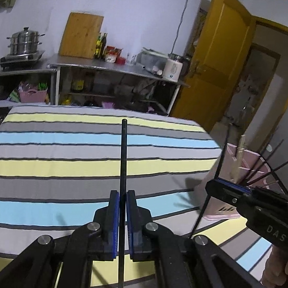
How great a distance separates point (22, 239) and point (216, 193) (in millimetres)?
271

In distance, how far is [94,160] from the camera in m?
0.336

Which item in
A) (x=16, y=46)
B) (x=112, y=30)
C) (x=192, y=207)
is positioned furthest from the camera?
(x=112, y=30)

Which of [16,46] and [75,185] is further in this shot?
[16,46]

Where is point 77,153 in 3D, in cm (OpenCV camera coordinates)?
(-14.9, 2.0, 33.4)

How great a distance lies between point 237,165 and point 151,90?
1449 millimetres

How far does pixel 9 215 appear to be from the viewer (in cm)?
16.9

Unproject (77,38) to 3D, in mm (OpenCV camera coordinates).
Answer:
(-540, -936, 1075)

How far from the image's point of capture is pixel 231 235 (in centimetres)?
28.1

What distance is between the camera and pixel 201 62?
4.387 feet

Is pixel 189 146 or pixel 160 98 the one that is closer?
pixel 189 146

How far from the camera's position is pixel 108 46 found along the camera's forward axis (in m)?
1.249

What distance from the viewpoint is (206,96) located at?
5.456 feet

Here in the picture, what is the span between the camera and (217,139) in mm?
2412

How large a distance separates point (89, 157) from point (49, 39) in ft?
4.494

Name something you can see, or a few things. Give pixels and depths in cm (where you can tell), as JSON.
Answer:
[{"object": "striped cloth", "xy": [86, 164], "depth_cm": 31.9}, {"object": "black chopstick", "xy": [124, 159]}, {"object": "steamer pot", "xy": [25, 40], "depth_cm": 71.1}, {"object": "yellow door", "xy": [219, 65], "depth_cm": 143.4}, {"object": "steel counter", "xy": [115, 65]}, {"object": "cutting board", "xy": [81, 35], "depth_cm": 107.0}]

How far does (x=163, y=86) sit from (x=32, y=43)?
1.308 metres

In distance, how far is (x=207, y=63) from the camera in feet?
4.497
